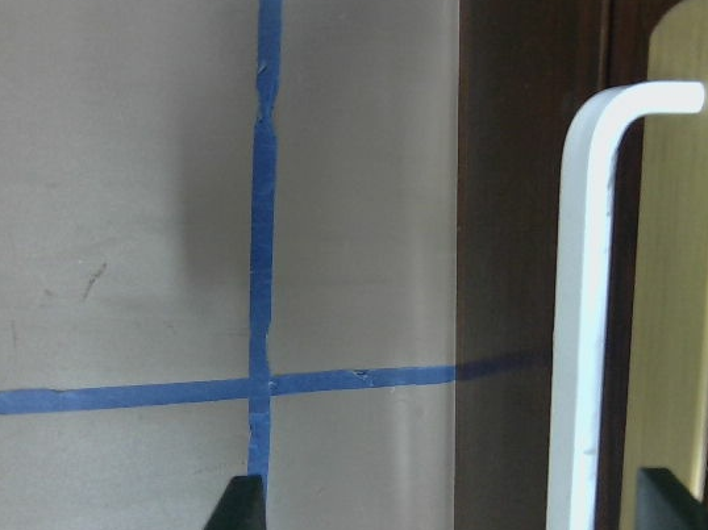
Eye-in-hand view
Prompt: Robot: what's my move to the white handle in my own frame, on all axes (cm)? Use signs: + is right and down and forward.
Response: (3.5, -9.3, -0.7)

